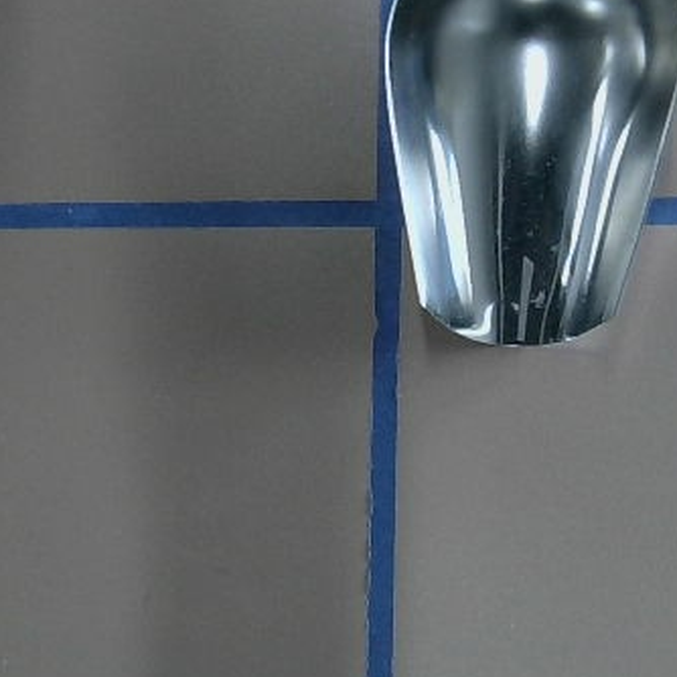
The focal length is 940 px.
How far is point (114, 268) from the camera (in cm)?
36.8
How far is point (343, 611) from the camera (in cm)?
35.8
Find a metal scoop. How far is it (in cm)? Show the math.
Location: (534, 120)
Endpoints: (388, 120), (669, 120)
Span in the image = 669 - 388 = 281 px
True span ≈ 9.3 cm
Depth = focal length × true span / span in the image = 940 × 9.3 / 281 = 31.1 cm
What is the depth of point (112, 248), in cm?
36.8
